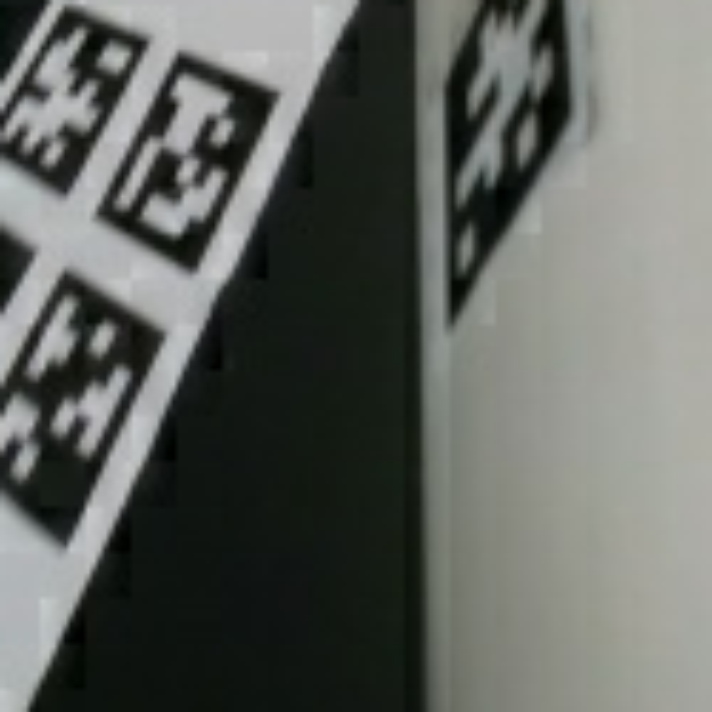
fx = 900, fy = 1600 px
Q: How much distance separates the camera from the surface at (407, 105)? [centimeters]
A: 28.1 centimeters
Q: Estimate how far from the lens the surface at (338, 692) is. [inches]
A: 8.5 inches
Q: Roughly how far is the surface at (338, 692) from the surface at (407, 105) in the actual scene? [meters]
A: 0.113 meters
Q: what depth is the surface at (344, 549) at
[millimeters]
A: 229 millimeters
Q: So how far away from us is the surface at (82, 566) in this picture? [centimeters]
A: 25.4 centimeters
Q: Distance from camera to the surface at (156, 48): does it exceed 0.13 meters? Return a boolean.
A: true
